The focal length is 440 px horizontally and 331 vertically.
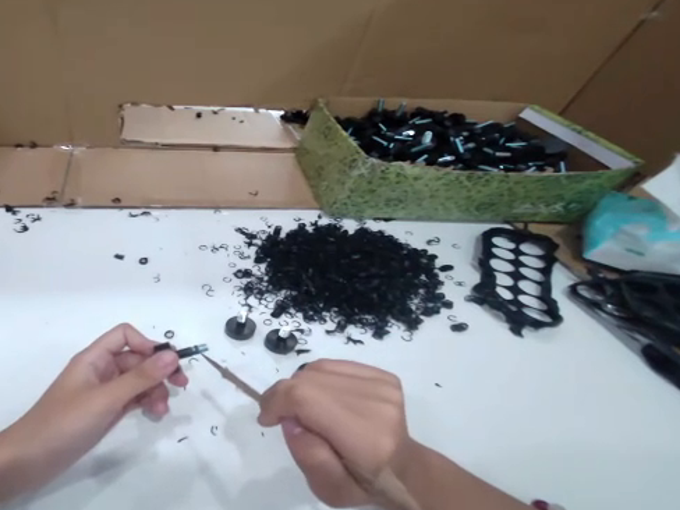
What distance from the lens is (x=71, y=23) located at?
1.292ft

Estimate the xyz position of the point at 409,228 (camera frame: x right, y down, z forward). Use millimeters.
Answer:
(73, -42, 573)

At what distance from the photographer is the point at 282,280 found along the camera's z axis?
422mm

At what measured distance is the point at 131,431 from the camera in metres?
0.270

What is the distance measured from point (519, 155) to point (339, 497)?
524mm

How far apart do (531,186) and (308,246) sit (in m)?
0.255

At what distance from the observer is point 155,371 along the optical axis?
0.800 ft

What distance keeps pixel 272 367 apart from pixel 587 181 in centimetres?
42.9

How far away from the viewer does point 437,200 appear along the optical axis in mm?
543

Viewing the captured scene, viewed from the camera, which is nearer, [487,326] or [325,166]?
[487,326]

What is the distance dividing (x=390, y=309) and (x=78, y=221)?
12.97 inches

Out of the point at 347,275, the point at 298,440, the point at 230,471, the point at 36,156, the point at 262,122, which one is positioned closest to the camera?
the point at 298,440

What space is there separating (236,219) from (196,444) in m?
0.303

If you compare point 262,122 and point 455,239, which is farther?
point 262,122

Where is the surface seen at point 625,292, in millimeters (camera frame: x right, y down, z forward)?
(244, 42, 524)

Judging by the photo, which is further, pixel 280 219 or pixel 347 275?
pixel 280 219

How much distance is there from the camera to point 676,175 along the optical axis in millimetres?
539

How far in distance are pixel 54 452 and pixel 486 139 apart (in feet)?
1.938

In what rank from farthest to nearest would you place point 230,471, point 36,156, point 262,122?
point 262,122 → point 36,156 → point 230,471

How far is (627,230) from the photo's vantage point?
21.95 inches

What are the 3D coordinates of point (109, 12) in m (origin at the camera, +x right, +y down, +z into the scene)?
(-0.234, -0.345, 0.403)

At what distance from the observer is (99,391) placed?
0.224 metres

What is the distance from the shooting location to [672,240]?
568 mm
